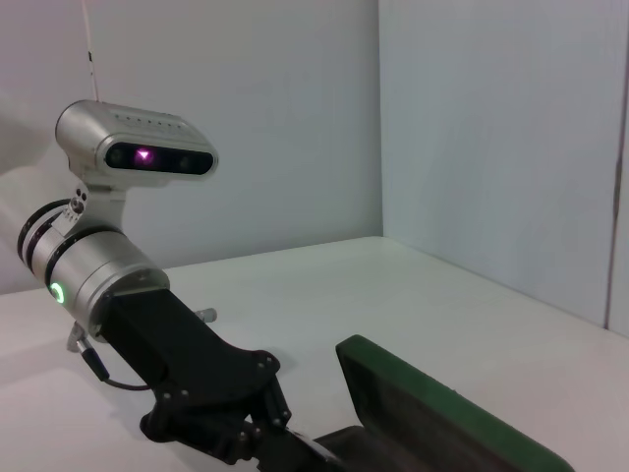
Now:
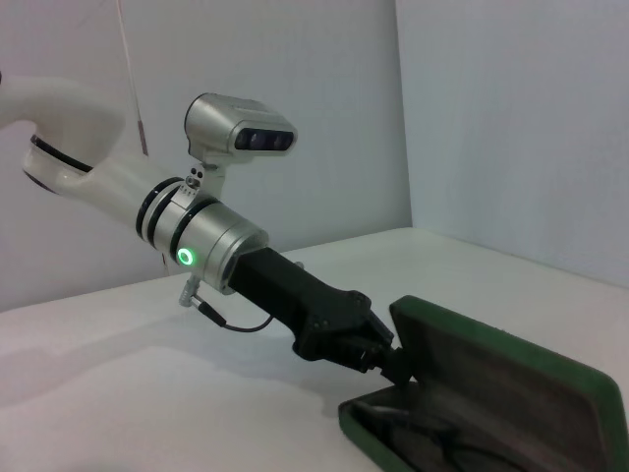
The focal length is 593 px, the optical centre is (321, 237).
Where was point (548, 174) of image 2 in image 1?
[523, 198]
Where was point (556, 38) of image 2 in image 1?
[540, 57]
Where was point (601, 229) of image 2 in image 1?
[573, 260]
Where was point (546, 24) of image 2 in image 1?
[531, 41]
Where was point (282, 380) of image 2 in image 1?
hidden
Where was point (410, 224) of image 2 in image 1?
[380, 233]
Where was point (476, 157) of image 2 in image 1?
[450, 173]
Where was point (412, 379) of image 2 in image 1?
[359, 423]
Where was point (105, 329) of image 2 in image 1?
[43, 337]
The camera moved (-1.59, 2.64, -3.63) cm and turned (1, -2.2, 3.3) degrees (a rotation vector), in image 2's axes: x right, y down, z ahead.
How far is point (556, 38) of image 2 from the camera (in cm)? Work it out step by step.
Same point in image 1: (540, 57)
Lens distortion: small
Without the rotation = (540, 57) rotated by (-1, 2.2, -3.3) degrees = (554, 53)
Disparity in y = 53 - 38 = 15 px
Pixels from centre = 53 - 237 = -184 px
Depth = (focal length · move down - pixels from centre · move ahead) / disparity = (593 · 2.64 - (-184) · (-3.63)) / 15 = (1565.52 - 667.92) / 15 = 897.6 / 15 = 59.8 cm
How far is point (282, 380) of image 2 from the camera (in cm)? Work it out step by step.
Same point in image 1: hidden, so can't triangulate
Estimated depth ≈ 50.1 cm
